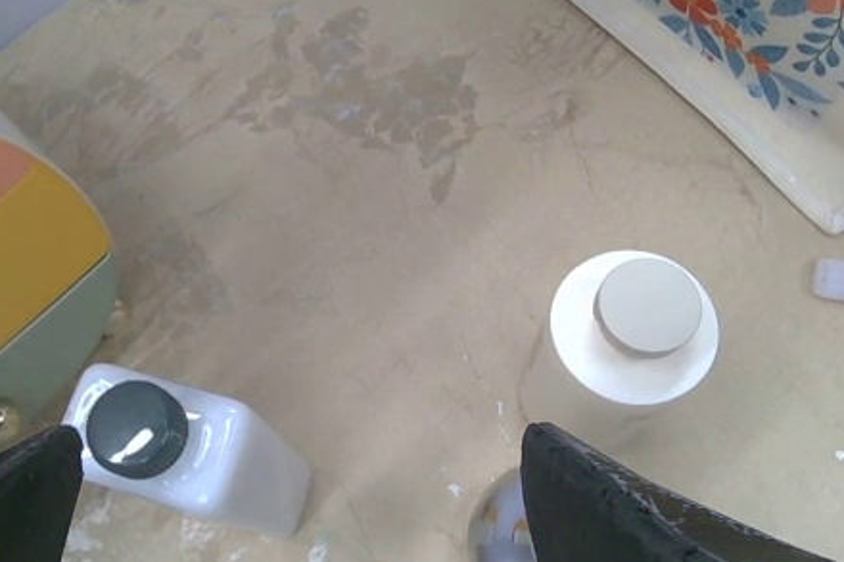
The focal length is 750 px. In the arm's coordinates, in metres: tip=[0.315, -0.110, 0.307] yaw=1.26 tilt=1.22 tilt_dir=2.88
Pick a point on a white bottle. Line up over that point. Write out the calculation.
White bottle: pixel (187, 447)
Going straight down, the gripper lands at: (396, 559)
Offset right in the image: about -0.067 m
Offset up in the image: about 0.029 m
Image right, in the arm's axes = (cos(yaw), sin(yaw)) = (cos(1.26), sin(1.26)) = (0.306, 0.952)
Image up, in the arm's axes = (-sin(yaw), cos(yaw)) = (-0.952, 0.306)
Move = offset right * image right + offset up * image up = -0.067 * (0.306, 0.952) + 0.029 * (-0.952, 0.306) = (-0.048, -0.055) m
New position = tip + move = (0.315, -0.110) + (-0.048, -0.055) = (0.267, -0.165) m
Length of the move = sqrt((-0.048)^2 + (-0.055)^2) = 0.073 m
Lined up before the move (within 0.02 m)? 0.073 >= 0.02, so no
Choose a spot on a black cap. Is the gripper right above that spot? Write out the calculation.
Black cap: pixel (135, 422)
Going straight down, the gripper lands at: (396, 559)
Offset right in the image: about -0.081 m
Offset up in the image: about 0.035 m
Image right, in the arm's axes = (cos(yaw), sin(yaw)) = (cos(1.26), sin(1.26)) = (0.306, 0.952)
Image up, in the arm's axes = (-sin(yaw), cos(yaw)) = (-0.952, 0.306)
Move = offset right * image right + offset up * image up = -0.081 * (0.306, 0.952) + 0.035 * (-0.952, 0.306) = (-0.058, -0.066) m
New position = tip + move = (0.315, -0.110) + (-0.058, -0.066) = (0.257, -0.176) m
Length of the move = sqrt((-0.058)^2 + (-0.066)^2) = 0.088 m
Lined up (within 0.02 m)? 0.088 >= 0.02, so no
